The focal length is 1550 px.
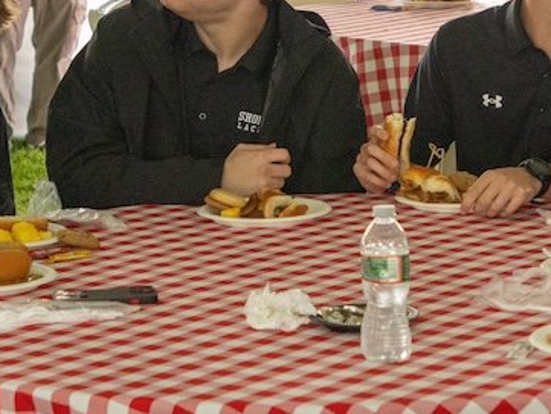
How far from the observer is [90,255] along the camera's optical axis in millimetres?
2759

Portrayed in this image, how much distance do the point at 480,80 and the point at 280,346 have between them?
1.59 meters

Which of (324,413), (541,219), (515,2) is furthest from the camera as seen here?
(515,2)

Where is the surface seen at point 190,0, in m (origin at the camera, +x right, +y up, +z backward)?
(-0.19, 0.46, -3.42)

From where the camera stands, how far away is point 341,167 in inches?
137

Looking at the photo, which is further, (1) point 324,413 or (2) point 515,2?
(2) point 515,2

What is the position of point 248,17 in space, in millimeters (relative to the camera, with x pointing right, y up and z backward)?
(-62, 430, -3501)

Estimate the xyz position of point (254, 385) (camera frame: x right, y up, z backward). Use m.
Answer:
(-0.03, -0.23, -1.98)

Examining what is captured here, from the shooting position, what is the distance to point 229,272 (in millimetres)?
2619

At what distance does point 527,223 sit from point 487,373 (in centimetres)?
98

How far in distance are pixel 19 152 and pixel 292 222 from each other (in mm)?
4991

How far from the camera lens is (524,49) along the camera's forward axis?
11.7ft

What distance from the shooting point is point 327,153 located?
11.3 ft

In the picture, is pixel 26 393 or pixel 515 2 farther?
pixel 515 2

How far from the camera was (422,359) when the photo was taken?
2090mm

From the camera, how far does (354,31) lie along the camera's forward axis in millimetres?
5039

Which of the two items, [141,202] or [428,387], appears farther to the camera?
[141,202]

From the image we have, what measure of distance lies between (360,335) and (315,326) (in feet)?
0.34

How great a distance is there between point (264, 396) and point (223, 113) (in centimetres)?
166

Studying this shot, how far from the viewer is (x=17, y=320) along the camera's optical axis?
2.29 m

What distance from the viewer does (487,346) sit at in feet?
7.08

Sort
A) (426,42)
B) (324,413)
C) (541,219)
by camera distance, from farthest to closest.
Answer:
1. (426,42)
2. (541,219)
3. (324,413)

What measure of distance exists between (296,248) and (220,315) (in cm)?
47
